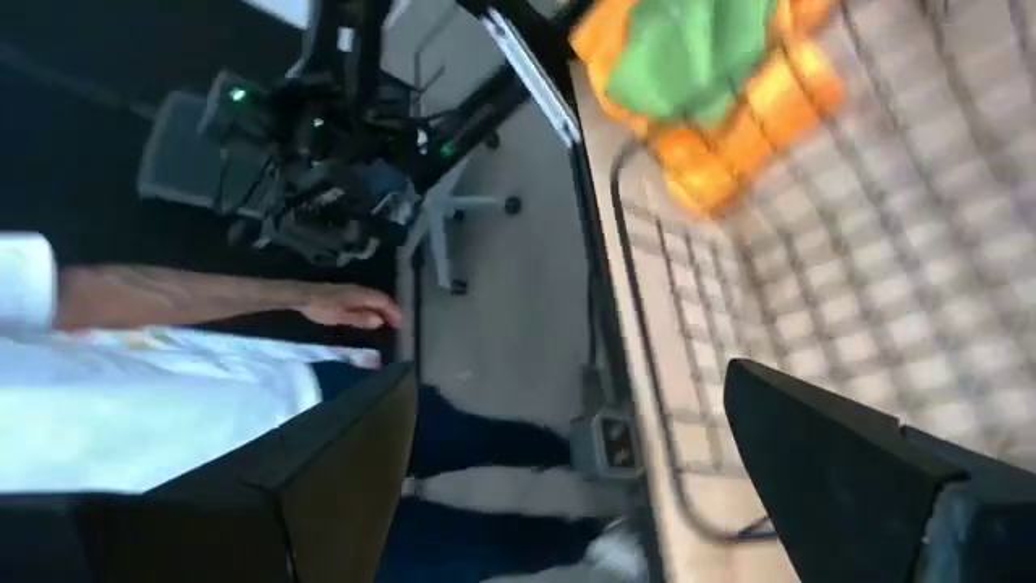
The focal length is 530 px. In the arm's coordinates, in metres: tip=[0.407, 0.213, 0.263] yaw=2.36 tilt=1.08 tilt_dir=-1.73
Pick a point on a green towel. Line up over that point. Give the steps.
Green towel: at (696, 46)
Spot straight below the gripper: (927, 479)
Error right in the picture ≈ -0.048 m
Error up in the picture ≈ 0.312 m
Picture right, in the arm's axes = (cos(yaw), sin(yaw)) = (cos(2.36), sin(2.36)) = (-0.710, 0.704)
Picture up, in the arm's axes = (-sin(yaw), cos(yaw)) = (-0.704, -0.710)
Move = error right * picture right + error up * picture up = -0.048 * (-0.710, 0.704) + 0.312 * (-0.704, -0.710) = (-0.186, -0.255) m
New position = tip + move = (0.407, 0.213) + (-0.186, -0.255) = (0.221, -0.042) m
Length of the move = sqrt((-0.186)^2 + (-0.255)^2) = 0.316 m
Already lined up (within 0.02 m)? 0.316 >= 0.02, so no
